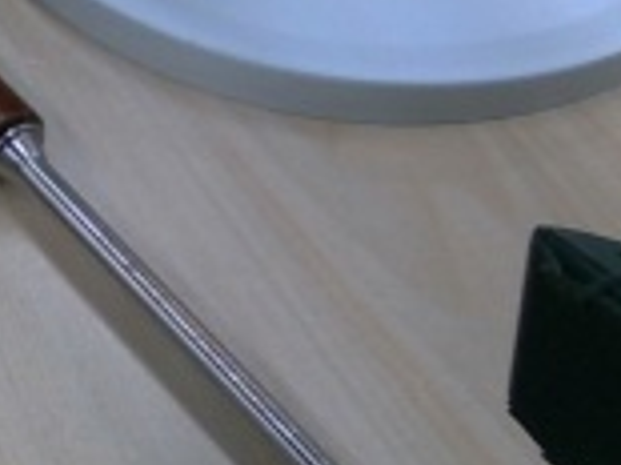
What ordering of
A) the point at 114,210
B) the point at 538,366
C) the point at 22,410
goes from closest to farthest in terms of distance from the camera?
the point at 538,366 < the point at 22,410 < the point at 114,210

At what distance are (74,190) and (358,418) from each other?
67mm

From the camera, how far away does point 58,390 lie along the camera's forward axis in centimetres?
14.3

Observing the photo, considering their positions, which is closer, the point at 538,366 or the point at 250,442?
the point at 538,366

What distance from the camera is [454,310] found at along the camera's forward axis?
0.540 ft

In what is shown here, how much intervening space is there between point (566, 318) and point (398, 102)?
9.5cm

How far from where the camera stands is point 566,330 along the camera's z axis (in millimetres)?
92

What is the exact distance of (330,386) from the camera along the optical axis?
153 millimetres

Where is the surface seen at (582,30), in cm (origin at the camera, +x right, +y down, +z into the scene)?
(5.4, -4.1, 19.3)

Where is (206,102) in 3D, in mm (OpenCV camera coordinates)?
(-22, -27, 181)

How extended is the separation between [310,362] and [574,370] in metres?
0.068

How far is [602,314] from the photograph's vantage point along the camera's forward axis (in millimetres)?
87

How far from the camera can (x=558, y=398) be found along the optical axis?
9.6 cm

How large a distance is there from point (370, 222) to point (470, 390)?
0.118 feet

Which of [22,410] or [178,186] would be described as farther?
[178,186]

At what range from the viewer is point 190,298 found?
157 mm

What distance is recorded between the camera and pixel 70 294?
153mm

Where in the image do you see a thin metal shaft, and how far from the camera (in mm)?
(178, 322), 154 mm
